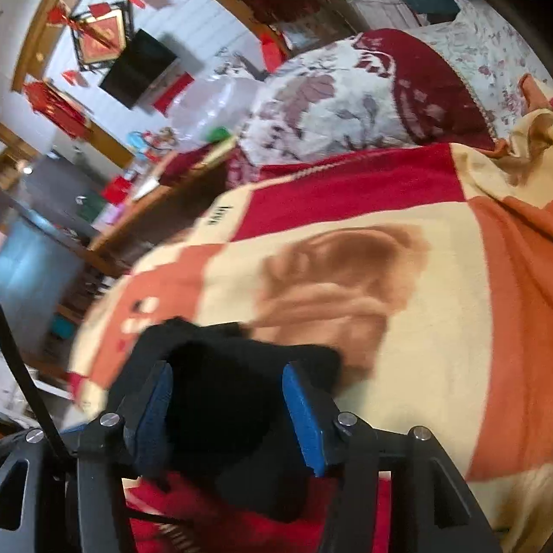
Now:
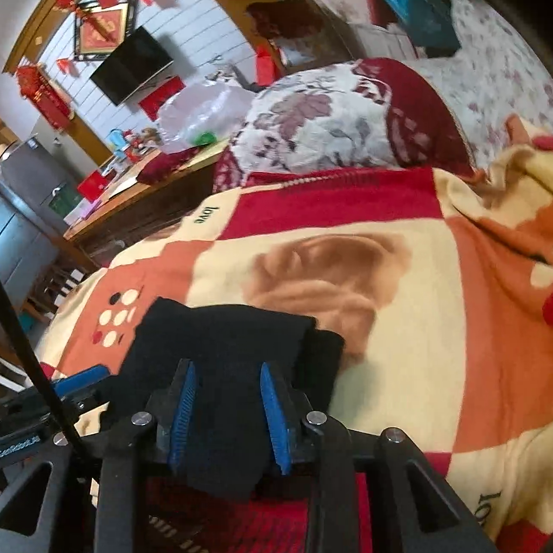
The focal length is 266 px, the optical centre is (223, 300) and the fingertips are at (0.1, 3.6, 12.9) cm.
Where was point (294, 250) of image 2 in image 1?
[301, 250]
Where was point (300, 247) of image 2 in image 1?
[308, 246]
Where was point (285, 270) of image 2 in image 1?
[292, 273]
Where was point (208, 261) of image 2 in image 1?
[219, 266]
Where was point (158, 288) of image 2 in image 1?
[175, 296]
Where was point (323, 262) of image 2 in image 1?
[332, 262]
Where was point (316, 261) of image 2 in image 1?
[324, 261]
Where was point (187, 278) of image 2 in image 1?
[199, 285]
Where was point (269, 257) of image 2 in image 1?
[276, 259]
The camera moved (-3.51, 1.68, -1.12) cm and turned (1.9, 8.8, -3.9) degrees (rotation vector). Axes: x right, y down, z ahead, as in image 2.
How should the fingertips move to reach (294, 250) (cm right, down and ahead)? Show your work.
Match in image 1: (301, 250)
Lens distortion: small
Without the rotation = (301, 250) rotated by (-1.9, -8.8, 3.9) degrees = (261, 264)
Disparity in x = 261 - 294 = -33 px
Pixels from centre = 261 - 223 = 38 px
Depth = (focal length × move right - pixels from centre × move ahead) / disparity = (266 × (-3.51) - 38 × (-1.12)) / (-33) = (-933.66 - (-42.56)) / (-33) = -891.1 / (-33) = 27.0 cm
Right of the camera ≈ 7.6 cm
Down from the camera ≈ -5.3 cm
From the fingertips = (right, down, depth) - fingertips = (7.6, -5.3, 27.0) - (0.1, 3.6, 12.9) = (7.5, -8.9, 14.1) cm
If I closed now, would that point be between the fingertips? no
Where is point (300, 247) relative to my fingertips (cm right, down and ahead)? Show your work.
Match in image 1: (308, 246)
Lens distortion: small
Without the rotation = (308, 246) rotated by (-1.9, -8.8, 3.9) degrees = (267, 261)
Disparity in x = 267 - 300 = -33 px
Pixels from centre = 267 - 223 = 44 px
Depth = (focal length × move right - pixels from centre × move ahead) / disparity = (266 × (-3.51) - 44 × (-1.12)) / (-33) = (-933.66 - (-49.28)) / (-33) = -884.38 / (-33) = 26.8 cm
Right of the camera ≈ 8.1 cm
Down from the camera ≈ -5.6 cm
From the fingertips = (right, down, depth) - fingertips = (8.1, -5.6, 26.8) - (0.1, 3.6, 12.9) = (8.0, -9.2, 13.9) cm
If I closed now, would that point be between the fingertips? no
